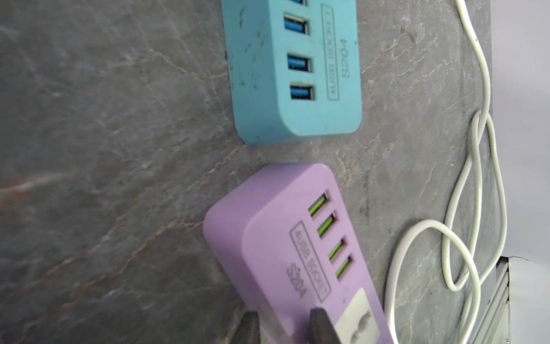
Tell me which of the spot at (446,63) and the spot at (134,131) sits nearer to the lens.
the spot at (134,131)
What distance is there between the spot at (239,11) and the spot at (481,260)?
43.5 centimeters
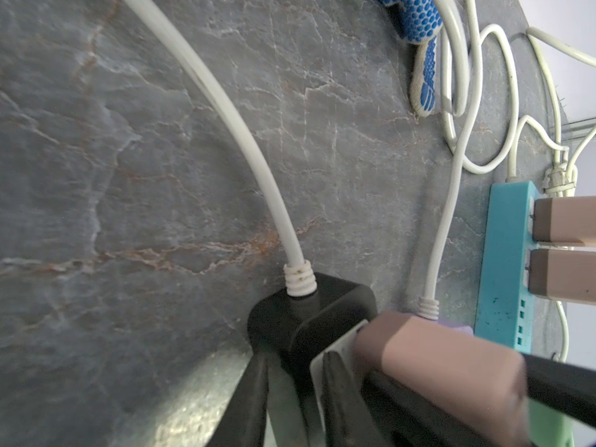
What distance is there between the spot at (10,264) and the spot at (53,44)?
6.2 centimeters
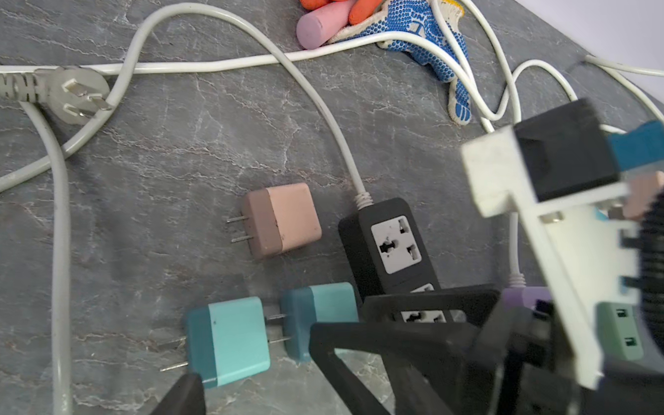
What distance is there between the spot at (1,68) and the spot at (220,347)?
20.3 centimeters
